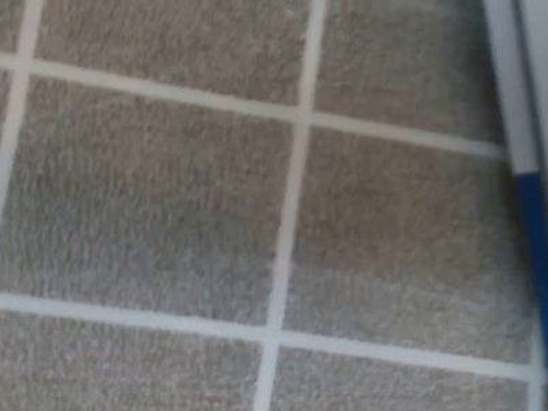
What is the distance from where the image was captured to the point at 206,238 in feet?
0.482

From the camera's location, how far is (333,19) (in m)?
0.155

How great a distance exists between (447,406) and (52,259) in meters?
0.073

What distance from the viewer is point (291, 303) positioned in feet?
0.482

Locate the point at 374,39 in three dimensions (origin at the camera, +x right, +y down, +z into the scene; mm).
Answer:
(19, -32, 156)

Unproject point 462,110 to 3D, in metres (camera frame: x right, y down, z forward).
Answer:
(0.036, -0.018, 0.155)

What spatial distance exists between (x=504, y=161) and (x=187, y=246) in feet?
0.203

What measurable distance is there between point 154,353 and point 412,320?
4.6 cm

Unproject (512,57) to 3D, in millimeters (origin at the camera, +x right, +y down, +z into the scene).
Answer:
(44, -27, 147)

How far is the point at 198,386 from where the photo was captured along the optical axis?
0.470 ft

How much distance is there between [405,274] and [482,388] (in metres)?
0.025

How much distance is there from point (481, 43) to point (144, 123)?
0.218 ft

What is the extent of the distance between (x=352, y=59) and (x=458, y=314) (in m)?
0.051

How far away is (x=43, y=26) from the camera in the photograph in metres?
0.149

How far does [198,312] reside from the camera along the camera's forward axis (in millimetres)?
145

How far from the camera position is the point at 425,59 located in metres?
0.156

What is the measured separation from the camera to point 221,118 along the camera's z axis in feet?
0.493

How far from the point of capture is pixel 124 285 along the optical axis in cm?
14.4
